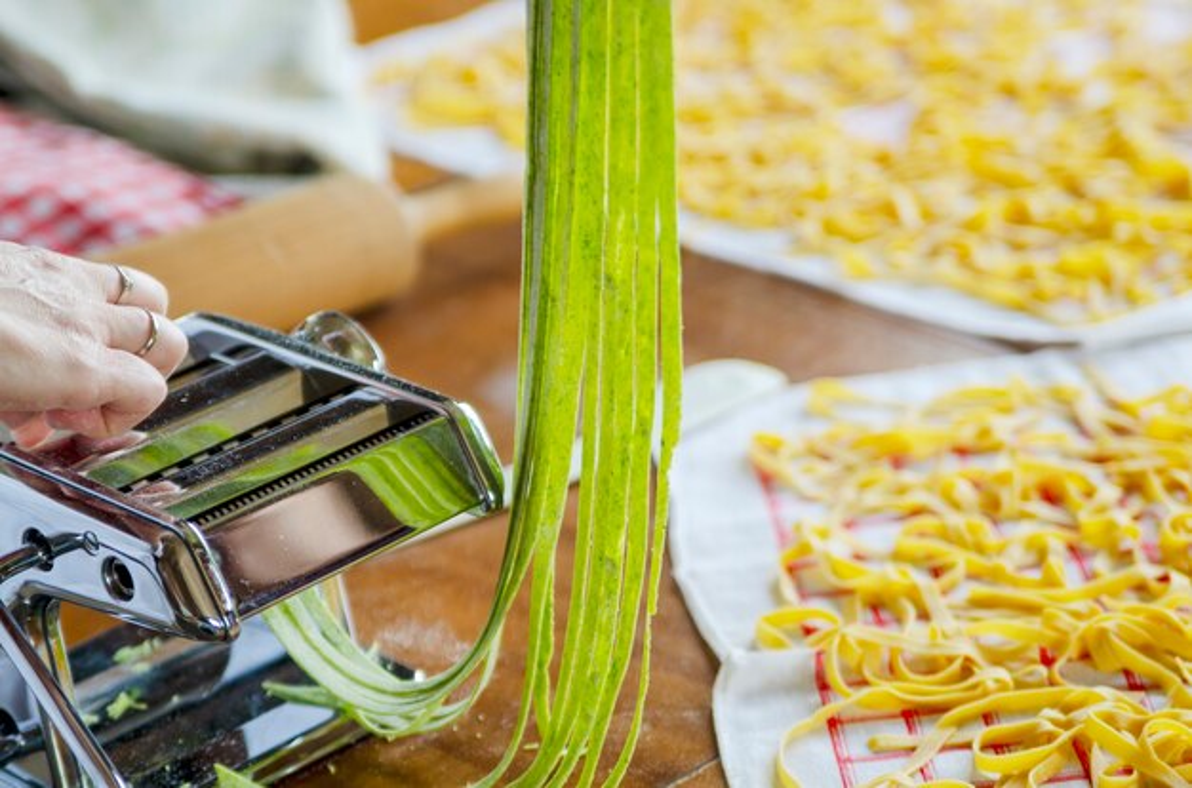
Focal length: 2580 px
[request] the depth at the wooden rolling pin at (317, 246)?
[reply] 165.4 centimetres
